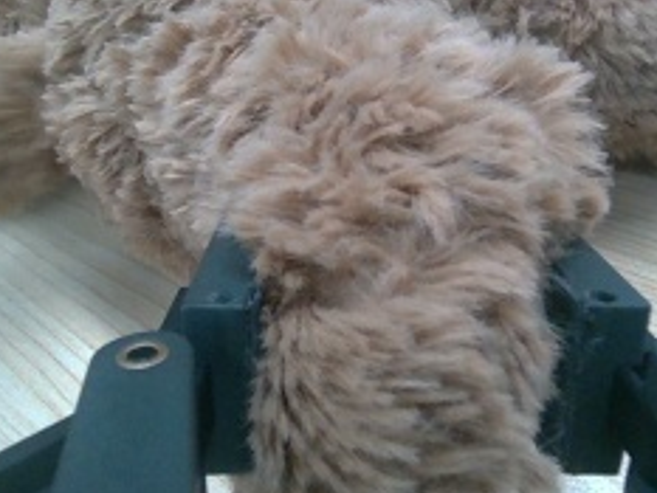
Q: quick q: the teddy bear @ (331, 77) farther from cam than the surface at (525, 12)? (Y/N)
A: N
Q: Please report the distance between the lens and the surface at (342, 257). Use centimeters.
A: 7.6 cm
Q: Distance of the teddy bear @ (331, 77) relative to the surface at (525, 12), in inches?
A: 4.3 in
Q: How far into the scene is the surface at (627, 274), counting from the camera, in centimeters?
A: 17.3 cm
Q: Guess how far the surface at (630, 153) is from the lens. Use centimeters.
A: 19.7 cm
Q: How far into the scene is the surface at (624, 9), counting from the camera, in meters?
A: 0.163 m
